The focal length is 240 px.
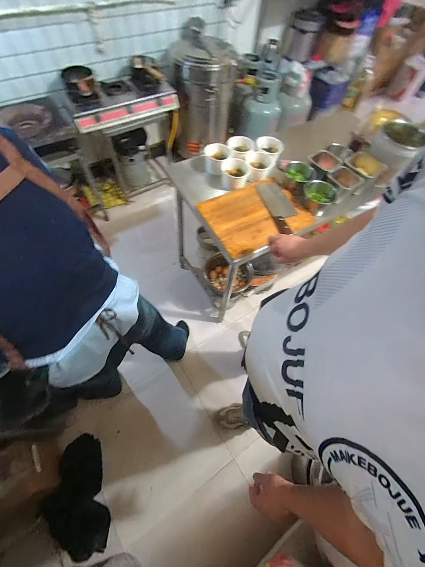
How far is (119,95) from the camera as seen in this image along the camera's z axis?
164.0 centimetres

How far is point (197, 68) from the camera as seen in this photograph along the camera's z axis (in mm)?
1702

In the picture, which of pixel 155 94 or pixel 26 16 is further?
pixel 155 94

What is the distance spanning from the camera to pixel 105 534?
3.662 ft

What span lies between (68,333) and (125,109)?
68.02 inches

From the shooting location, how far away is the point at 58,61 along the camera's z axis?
156.3cm

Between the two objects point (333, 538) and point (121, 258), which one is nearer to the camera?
point (333, 538)

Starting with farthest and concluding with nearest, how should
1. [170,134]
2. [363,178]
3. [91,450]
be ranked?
[170,134] > [91,450] > [363,178]

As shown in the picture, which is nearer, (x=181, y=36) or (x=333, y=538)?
(x=333, y=538)

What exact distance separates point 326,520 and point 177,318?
1.287 metres

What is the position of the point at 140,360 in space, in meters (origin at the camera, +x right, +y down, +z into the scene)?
(-0.434, 0.462, 1.466)

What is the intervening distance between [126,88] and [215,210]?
136.7 centimetres

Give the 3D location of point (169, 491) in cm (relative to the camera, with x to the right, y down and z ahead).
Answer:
(-21.8, 105.1, 123.1)

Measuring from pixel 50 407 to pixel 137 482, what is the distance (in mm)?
581

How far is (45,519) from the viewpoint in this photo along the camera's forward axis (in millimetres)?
1076

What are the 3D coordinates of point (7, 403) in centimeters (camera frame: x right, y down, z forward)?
(-83.5, 49.2, 99.7)

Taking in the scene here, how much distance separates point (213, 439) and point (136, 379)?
54.5 cm

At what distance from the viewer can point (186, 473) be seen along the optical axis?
1270mm

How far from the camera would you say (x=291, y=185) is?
107.8 centimetres

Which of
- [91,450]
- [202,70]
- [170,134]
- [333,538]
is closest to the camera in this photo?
[333,538]

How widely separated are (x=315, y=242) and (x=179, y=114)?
1809 millimetres

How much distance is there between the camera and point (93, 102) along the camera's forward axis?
5.146 feet

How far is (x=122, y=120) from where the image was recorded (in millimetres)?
1689
